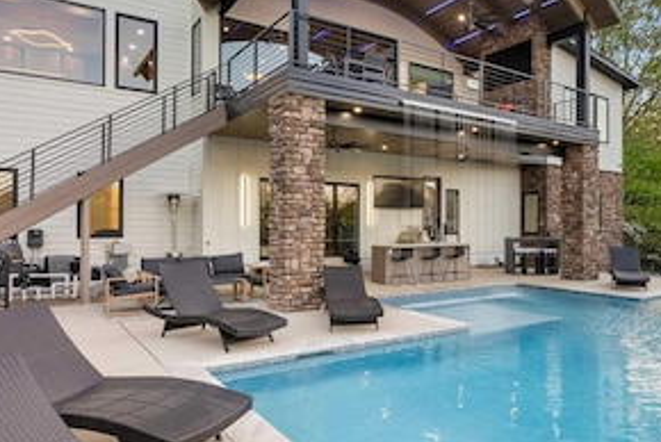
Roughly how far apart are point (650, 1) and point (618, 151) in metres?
6.87

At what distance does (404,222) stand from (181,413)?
13.1 metres

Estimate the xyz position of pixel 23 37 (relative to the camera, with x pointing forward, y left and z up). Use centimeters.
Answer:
(1207, 578, 360)

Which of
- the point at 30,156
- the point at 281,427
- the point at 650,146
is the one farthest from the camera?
the point at 650,146

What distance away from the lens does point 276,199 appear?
977cm

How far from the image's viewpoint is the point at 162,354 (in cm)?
672

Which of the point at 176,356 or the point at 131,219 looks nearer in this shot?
the point at 176,356

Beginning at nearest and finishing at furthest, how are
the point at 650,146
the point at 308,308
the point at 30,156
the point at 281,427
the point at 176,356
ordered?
the point at 281,427 → the point at 176,356 → the point at 308,308 → the point at 30,156 → the point at 650,146

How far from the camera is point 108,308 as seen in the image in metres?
9.96

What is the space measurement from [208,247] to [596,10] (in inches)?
437

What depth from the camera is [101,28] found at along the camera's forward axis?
41.3 feet

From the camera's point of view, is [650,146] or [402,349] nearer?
[402,349]

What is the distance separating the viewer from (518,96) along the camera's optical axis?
49.6ft

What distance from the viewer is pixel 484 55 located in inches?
639

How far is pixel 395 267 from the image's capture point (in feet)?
43.6

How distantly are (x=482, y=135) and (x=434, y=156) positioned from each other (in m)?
2.84

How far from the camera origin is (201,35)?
1310 cm

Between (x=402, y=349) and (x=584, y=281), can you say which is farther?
(x=584, y=281)

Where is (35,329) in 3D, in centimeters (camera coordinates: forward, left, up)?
(444, 201, -75)

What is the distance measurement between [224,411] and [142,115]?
10.2 metres

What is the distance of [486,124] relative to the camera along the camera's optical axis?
39.1 feet

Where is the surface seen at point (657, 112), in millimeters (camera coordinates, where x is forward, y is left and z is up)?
(20846, -13091, 4336)

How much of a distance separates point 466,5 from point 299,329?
1058cm
